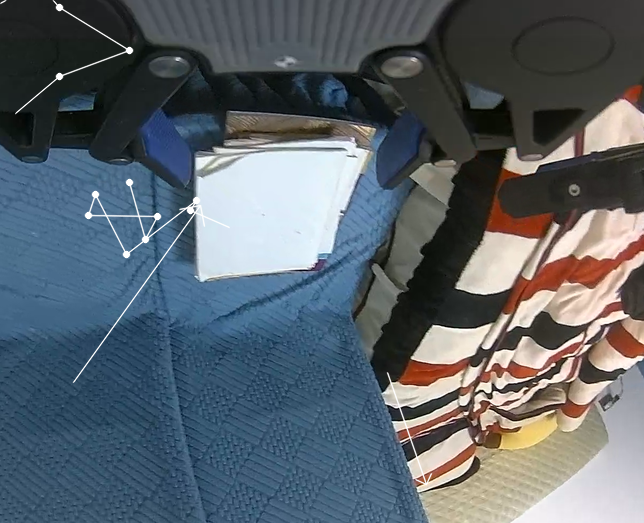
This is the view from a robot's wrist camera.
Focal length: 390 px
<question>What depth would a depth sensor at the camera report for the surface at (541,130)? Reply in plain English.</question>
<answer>About 80 millimeters from the camera.</answer>
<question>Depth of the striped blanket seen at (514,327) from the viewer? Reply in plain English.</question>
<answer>I'd estimate 725 millimeters.</answer>
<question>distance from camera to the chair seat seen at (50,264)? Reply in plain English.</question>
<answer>Roughly 450 millimeters from the viewpoint.</answer>
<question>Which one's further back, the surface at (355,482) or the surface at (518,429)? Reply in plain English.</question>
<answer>The surface at (518,429), it's more distant.</answer>
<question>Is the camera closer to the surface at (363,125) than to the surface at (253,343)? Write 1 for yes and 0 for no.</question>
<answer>1</answer>
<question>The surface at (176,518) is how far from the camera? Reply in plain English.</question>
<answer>The surface at (176,518) sits about 417 millimeters away.</answer>
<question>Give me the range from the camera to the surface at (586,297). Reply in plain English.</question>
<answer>Approximately 664 millimeters.</answer>
